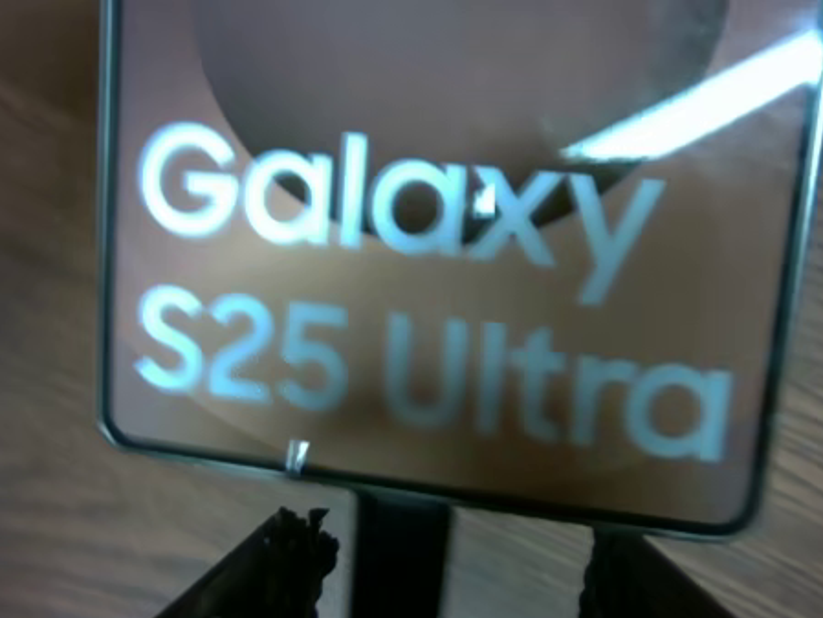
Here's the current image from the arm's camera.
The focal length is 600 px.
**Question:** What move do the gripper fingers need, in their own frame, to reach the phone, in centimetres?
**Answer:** Looks like 0.0 centimeters to the left, 5.7 centimeters up and 0.9 centimeters back.

